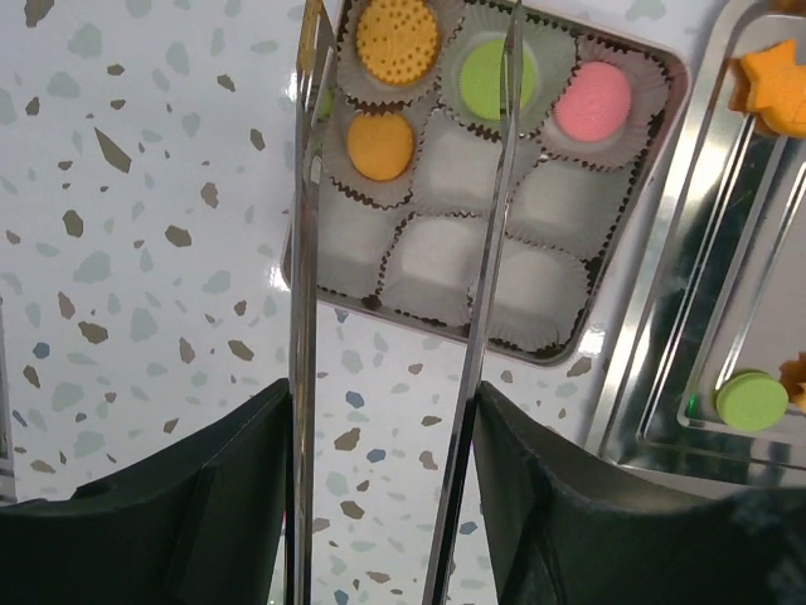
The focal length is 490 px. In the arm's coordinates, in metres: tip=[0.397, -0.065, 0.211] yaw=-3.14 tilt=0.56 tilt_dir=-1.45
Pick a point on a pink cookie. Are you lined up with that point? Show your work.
Pink cookie: pixel (592, 101)
Spot straight below the gripper: (416, 262)
Offset right in the image ≈ 0.102 m
Offset up in the image ≈ 0.101 m
Image right, in the arm's axes = (cos(yaw), sin(yaw)) = (cos(-3.14), sin(-3.14)) = (-1.000, -0.002)
Image up, in the arm's axes = (-sin(yaw), cos(yaw)) = (0.002, -1.000)
Move = offset right · image right + offset up · image up = 0.102 · (-1.000, -0.002) + 0.101 · (0.002, -1.000) = (-0.102, -0.101) m
Target = tip + move = (0.397, -0.065) + (-0.102, -0.101) = (0.295, -0.166) m
Distance to move = √((-0.102)² + (-0.101)²) = 0.144 m
Lined up (within 0.02 m)? 0.144 ≥ 0.02, so no
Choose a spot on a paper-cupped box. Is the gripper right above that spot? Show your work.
Paper-cupped box: pixel (441, 325)
Spot straight below the gripper: (416, 262)
Offset right in the image ≈ 0.017 m
Offset up in the image ≈ -0.036 m
Image right, in the arm's axes = (cos(yaw), sin(yaw)) = (cos(-3.14), sin(-3.14)) = (-1.000, -0.002)
Image up, in the arm's axes = (-sin(yaw), cos(yaw)) = (0.002, -1.000)
Move = offset right · image right + offset up · image up = 0.017 · (-1.000, -0.002) + (-0.036) · (0.002, -1.000) = (-0.017, 0.036) m
Target = tip + move = (0.397, -0.065) + (-0.017, 0.036) = (0.380, -0.029) m
Distance to move = √((-0.017)² + 0.036²) = 0.040 m
Lined up (within 0.02 m)? 0.040 ≥ 0.02, so no
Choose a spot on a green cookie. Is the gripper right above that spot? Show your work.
Green cookie: pixel (493, 77)
Spot straight below the gripper: (416, 262)
Offset right in the image ≈ 0.043 m
Offset up in the image ≈ 0.113 m
Image right, in the arm's axes = (cos(yaw), sin(yaw)) = (cos(-3.14), sin(-3.14)) = (-1.000, -0.002)
Image up, in the arm's axes = (-sin(yaw), cos(yaw)) = (0.002, -1.000)
Move = offset right · image right + offset up · image up = 0.043 · (-1.000, -0.002) + 0.113 · (0.002, -1.000) = (-0.043, -0.113) m
Target = tip + move = (0.397, -0.065) + (-0.043, -0.113) = (0.354, -0.178) m
Distance to move = √((-0.043)² + (-0.113)²) = 0.121 m
Lined up (within 0.02 m)? 0.121 ≥ 0.02, so no
